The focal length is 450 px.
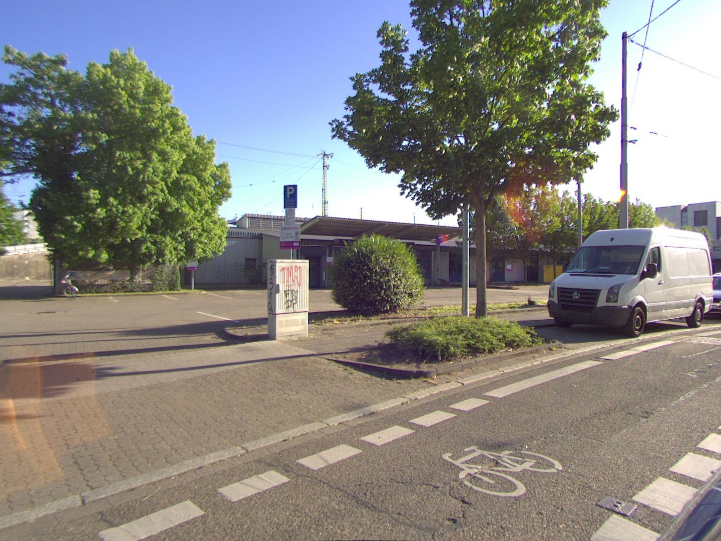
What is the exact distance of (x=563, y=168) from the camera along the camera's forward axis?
310 inches

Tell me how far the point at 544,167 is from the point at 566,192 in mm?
41930

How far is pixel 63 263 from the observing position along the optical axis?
22.5 metres

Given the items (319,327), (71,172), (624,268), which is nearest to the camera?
(319,327)

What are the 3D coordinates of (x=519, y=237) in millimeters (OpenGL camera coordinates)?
(15613, 3100, -43660)

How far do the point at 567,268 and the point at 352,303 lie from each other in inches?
227

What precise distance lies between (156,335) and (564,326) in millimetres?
9612

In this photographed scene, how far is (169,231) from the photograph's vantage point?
26886 mm

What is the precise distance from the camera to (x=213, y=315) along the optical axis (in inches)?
527

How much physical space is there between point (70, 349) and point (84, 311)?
8.85m

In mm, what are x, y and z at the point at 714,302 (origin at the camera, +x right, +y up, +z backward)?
(11096, -952, -13881)

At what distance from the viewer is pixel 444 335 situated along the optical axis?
742 centimetres

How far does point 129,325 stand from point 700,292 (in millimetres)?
14939

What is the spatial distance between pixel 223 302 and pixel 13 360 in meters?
12.8

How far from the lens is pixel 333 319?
10.6 meters

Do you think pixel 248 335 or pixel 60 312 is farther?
pixel 60 312

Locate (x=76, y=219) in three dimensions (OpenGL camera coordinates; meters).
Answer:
(-13.99, 2.42, -22.22)

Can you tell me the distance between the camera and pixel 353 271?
37.8ft

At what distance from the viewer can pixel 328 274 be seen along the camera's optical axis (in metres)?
12.1

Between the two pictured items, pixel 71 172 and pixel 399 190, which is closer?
pixel 399 190

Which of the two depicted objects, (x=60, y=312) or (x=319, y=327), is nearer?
(x=319, y=327)

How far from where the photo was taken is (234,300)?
20.6 meters

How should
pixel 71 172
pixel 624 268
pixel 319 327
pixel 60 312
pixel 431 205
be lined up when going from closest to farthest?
pixel 431 205 < pixel 319 327 < pixel 624 268 < pixel 60 312 < pixel 71 172
